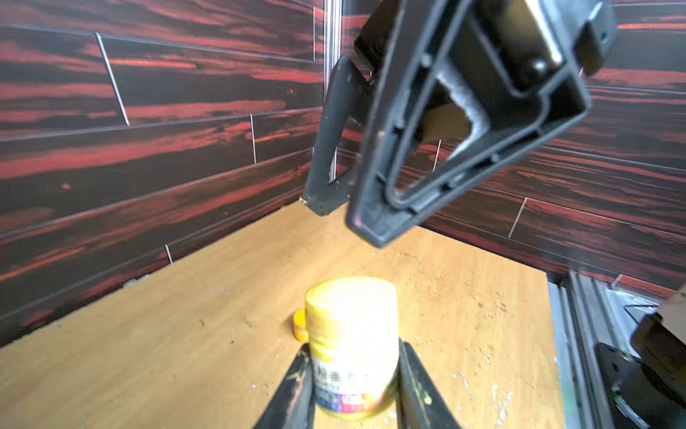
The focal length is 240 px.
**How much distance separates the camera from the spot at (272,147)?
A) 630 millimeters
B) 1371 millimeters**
A

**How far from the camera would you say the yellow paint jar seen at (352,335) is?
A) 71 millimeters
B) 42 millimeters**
A

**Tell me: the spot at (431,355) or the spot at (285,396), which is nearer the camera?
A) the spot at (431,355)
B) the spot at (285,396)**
B

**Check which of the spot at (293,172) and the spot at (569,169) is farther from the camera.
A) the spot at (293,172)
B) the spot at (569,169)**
A

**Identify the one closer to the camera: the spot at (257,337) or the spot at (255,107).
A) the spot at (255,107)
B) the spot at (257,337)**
B

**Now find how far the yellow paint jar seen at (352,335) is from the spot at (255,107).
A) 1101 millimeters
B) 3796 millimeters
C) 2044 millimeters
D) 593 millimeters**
D

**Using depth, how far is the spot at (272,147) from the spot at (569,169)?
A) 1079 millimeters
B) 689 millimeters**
B

